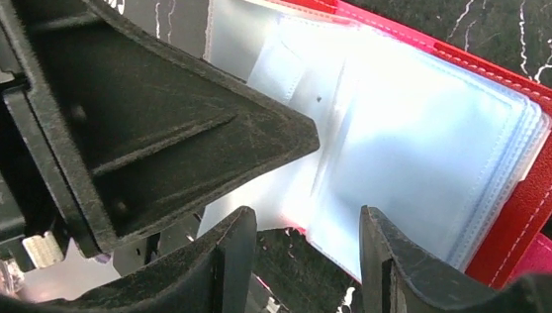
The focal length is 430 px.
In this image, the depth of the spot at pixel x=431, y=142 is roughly 140 millimeters.
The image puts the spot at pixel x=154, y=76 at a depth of 136 millimeters.
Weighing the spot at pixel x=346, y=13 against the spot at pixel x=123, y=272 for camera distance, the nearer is the spot at pixel x=346, y=13.
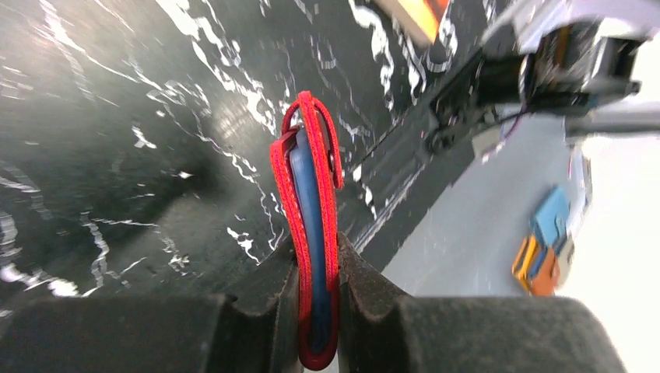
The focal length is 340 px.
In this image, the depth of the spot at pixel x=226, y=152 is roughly 248 millimeters.
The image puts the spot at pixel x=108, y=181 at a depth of 206 millimeters.
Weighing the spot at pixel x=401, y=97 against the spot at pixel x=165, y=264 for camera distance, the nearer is the spot at pixel x=165, y=264.
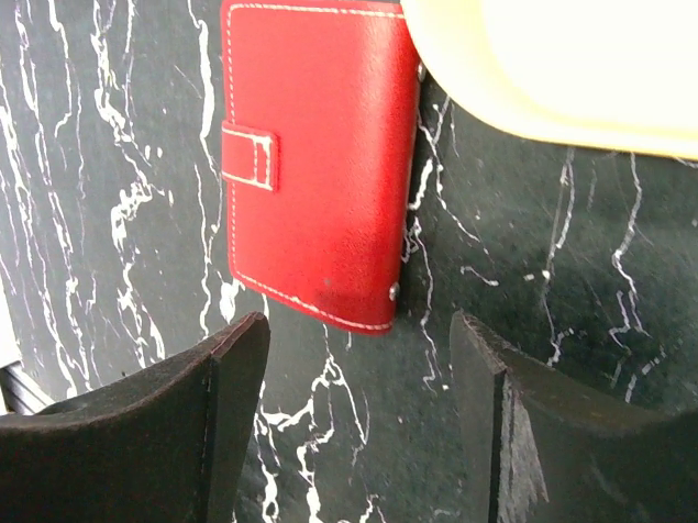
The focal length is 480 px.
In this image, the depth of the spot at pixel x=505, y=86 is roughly 120 millimeters.
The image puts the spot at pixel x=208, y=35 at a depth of 210 millimeters.
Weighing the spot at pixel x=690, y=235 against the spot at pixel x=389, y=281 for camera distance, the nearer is the spot at pixel x=690, y=235.
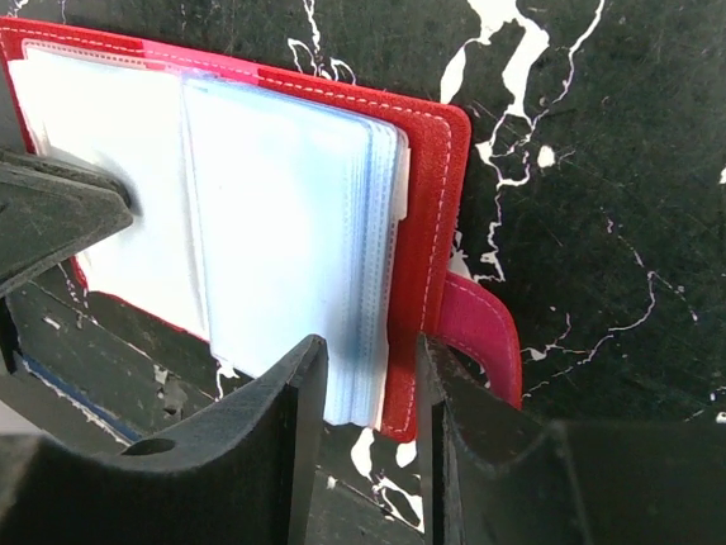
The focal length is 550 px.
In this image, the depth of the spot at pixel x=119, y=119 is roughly 174 millimeters.
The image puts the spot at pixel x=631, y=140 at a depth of 107 millimeters.
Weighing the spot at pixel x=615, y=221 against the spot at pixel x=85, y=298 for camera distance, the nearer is the spot at pixel x=615, y=221.
